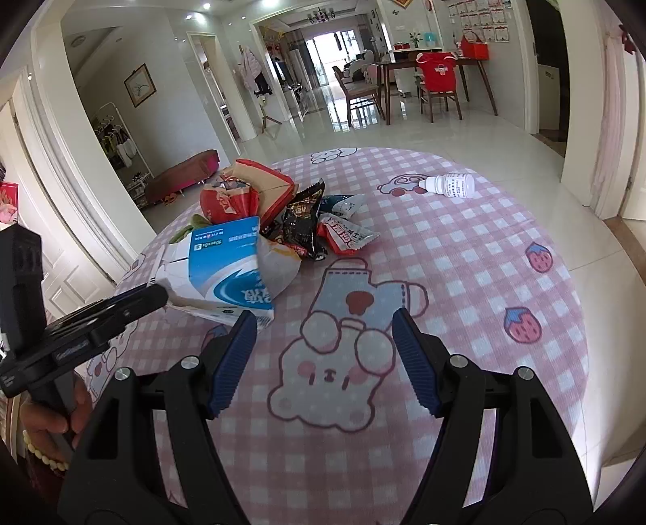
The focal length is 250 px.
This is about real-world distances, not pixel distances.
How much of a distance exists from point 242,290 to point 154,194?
338.9cm

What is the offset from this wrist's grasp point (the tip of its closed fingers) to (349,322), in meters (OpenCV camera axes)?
(0.014, 0.012, 0.027)

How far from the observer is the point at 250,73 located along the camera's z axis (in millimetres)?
2946

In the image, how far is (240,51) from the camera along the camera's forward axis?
275.0cm

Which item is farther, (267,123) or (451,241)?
(267,123)

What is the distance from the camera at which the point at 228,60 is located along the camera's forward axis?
2.720 m

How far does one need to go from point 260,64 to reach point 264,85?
0.377 m

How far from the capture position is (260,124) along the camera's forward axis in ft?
11.937

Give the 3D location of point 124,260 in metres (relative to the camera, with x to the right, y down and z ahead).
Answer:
(-1.315, 0.078, 1.235)

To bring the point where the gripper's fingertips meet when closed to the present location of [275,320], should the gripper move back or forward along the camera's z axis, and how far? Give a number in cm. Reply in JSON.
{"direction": "forward", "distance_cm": 4.4}

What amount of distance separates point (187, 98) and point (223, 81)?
40.74 inches

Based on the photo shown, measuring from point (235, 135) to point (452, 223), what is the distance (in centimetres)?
398.6

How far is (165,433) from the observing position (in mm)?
113

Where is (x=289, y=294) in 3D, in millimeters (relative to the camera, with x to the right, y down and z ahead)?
(-28, 35, 188)

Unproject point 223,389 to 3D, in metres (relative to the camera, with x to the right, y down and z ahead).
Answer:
(-0.034, 0.047, 0.069)

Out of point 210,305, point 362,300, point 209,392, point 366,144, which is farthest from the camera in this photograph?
point 366,144

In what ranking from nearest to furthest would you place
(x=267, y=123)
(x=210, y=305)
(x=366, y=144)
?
(x=210, y=305) → (x=366, y=144) → (x=267, y=123)

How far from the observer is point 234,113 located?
319.3cm

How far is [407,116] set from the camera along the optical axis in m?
2.489

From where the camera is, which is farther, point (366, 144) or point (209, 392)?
point (366, 144)

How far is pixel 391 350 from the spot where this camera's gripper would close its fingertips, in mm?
45

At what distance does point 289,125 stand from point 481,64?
2.886 m

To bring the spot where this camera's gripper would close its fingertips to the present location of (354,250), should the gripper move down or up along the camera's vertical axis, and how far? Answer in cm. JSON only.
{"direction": "up", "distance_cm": 3.5}

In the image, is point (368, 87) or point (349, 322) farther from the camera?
point (368, 87)

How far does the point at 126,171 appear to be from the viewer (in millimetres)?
2446

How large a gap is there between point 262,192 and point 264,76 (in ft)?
13.131

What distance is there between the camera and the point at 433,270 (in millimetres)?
166
